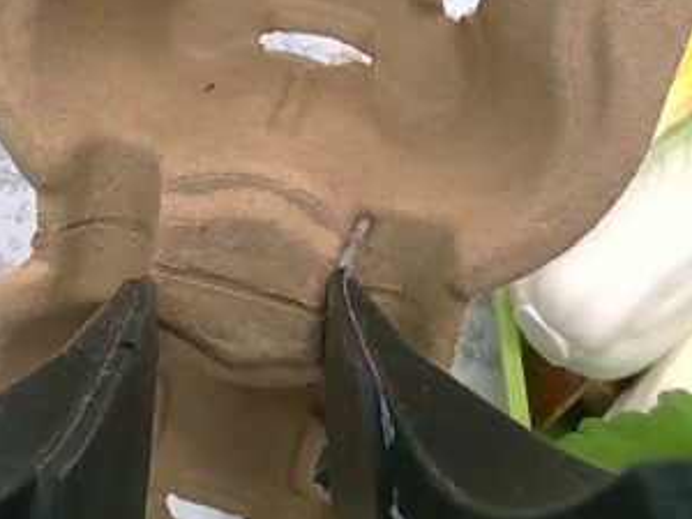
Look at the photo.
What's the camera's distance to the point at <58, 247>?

Roughly 6 inches.

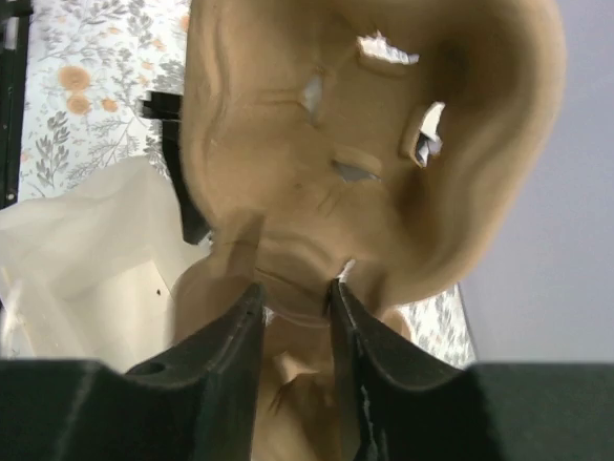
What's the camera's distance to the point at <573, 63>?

Roughly 25 inches.

